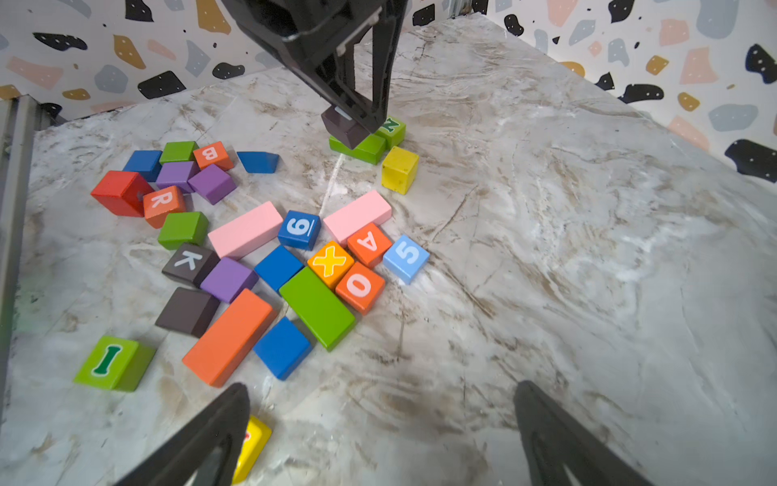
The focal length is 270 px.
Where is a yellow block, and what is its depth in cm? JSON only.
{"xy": [257, 432], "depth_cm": 16.4}
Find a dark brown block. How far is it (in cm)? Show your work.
Position in the image: (190, 309)
Edges: (168, 302), (210, 323)
Size in pixels = √((210 − 168)² + (323 − 302)²) = 47 px
Actual size ≈ 3.4 cm
Distance from the camera = focal length × actual size / size in pixels = 270 × 3.4 / 47 = 19.5 cm
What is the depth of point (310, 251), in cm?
25.0
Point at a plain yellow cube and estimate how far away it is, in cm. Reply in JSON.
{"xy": [400, 163], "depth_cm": 27.0}
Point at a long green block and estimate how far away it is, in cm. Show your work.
Position in the image: (311, 299)
Edges: (293, 277), (343, 337)
Size in pixels = √((343 − 293)² + (337 − 277)²) = 78 px
Actual size ≈ 6.1 cm
Distance from the camera = focal length × actual size / size in pixels = 270 × 6.1 / 78 = 21.1 cm
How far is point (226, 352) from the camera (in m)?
0.190
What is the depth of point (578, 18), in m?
0.426
